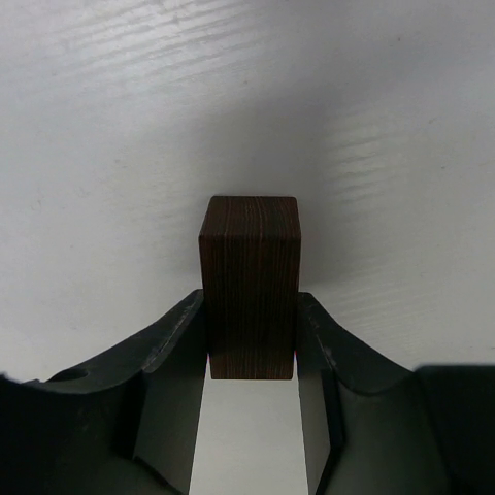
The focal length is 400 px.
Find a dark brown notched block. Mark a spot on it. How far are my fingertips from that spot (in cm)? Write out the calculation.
Where the fingertips would meet: at (253, 299), depth ≈ 14.9 cm
Dark brown notched block: at (250, 236), depth ≈ 11.5 cm
Forward = object depth - fingertip depth = 11.5 - 14.9 = -3.4 cm
Right of the fingertips ≈ 0.0 cm
Down from the fingertips ≈ -2.2 cm
Straight-line distance = sqrt(forward^2 + right^2 + down^2) = sqrt((-3.4)^2 + 0.0^2 + (-2.2)^2) = 4.0 cm
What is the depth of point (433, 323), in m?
0.166
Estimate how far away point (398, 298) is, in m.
0.160
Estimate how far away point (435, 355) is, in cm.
17.6
